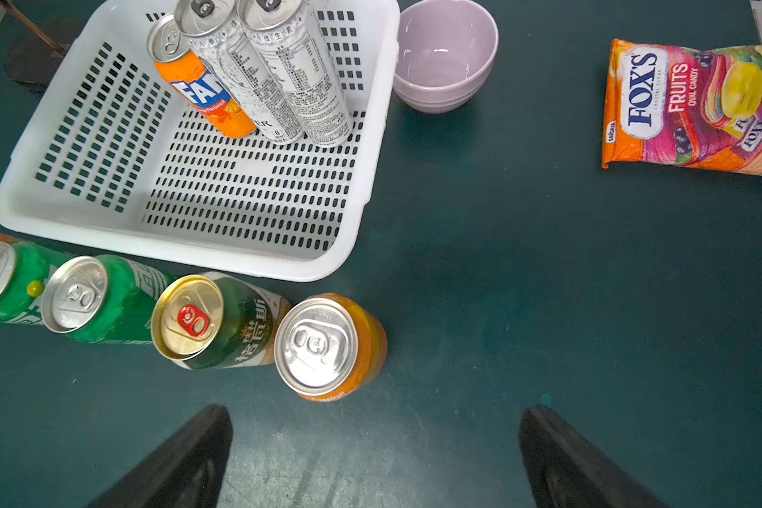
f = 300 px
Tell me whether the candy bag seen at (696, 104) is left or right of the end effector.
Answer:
right
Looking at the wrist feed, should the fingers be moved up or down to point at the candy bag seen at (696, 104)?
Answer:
up
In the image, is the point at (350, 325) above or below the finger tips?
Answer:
above
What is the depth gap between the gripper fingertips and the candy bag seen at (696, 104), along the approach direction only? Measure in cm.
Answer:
about 25.9 centimeters
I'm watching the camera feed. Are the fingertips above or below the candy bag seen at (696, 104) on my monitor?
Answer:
below
